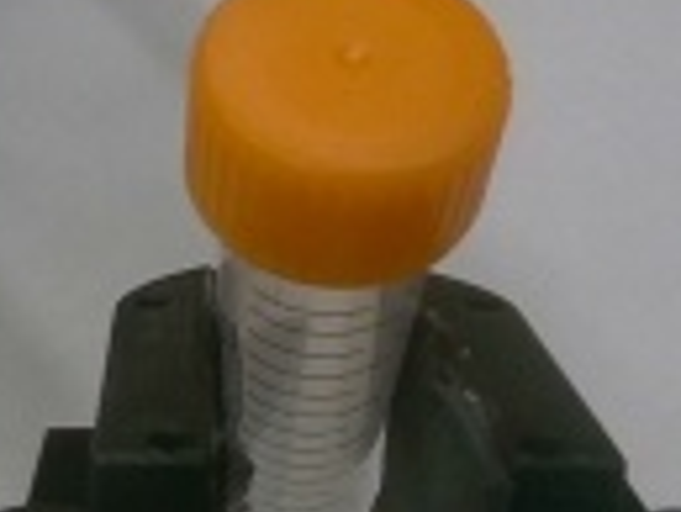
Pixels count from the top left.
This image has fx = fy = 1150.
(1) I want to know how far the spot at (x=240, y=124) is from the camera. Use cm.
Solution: It's 6.4 centimeters away.
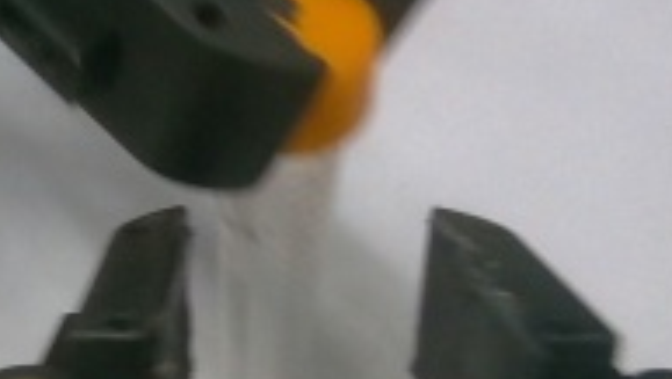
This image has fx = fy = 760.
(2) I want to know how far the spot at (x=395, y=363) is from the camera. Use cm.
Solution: It's 24.1 centimeters away.
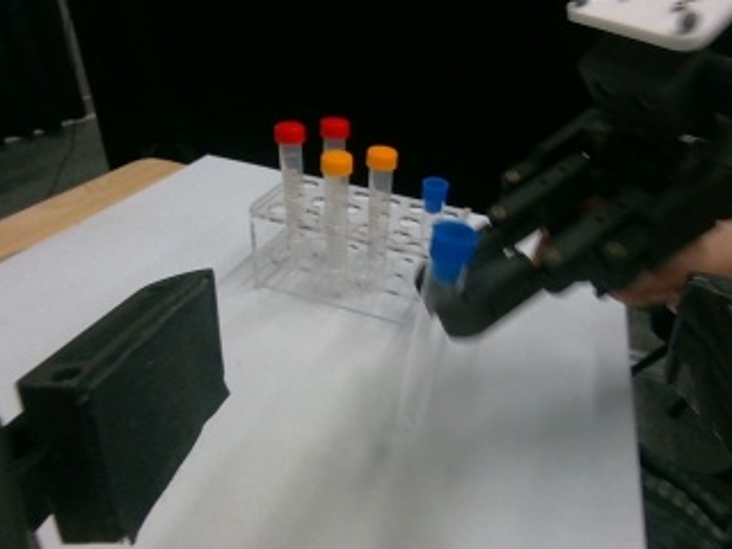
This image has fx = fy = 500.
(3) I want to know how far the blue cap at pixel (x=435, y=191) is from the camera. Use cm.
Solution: It's 31.5 centimeters away.
